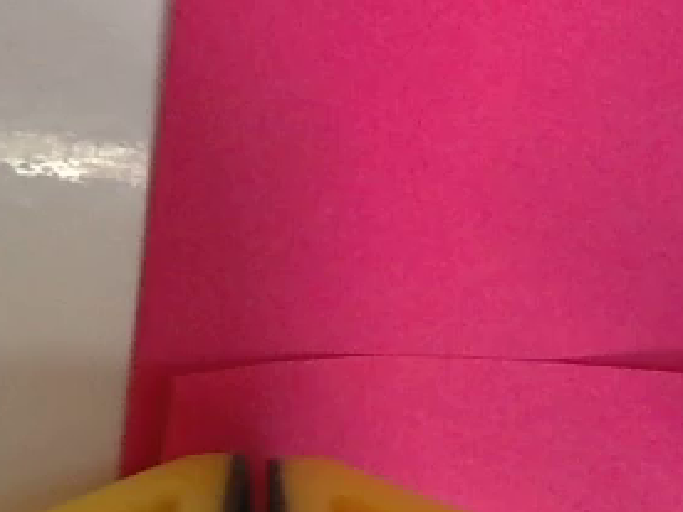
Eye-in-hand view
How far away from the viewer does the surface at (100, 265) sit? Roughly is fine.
Somewhere near 9 centimeters.

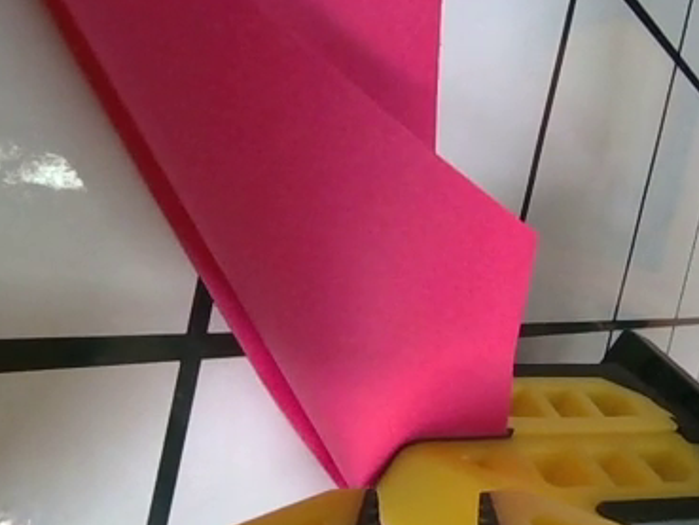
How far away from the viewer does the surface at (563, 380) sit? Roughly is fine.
Somewhere near 16 centimeters.

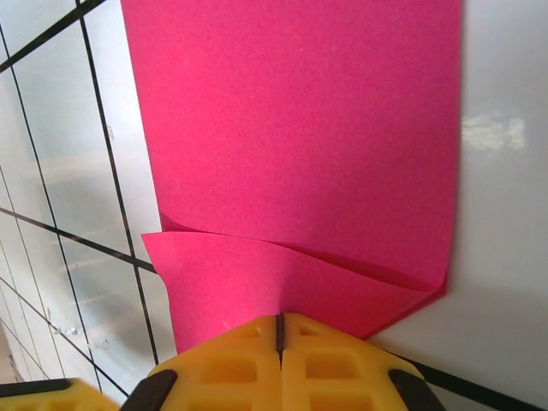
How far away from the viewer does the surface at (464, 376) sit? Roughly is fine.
Somewhere near 7 centimeters.

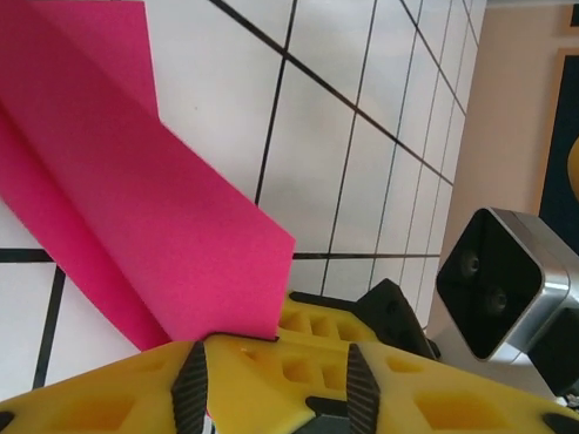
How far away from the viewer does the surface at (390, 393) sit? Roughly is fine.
Somewhere near 7 centimeters.

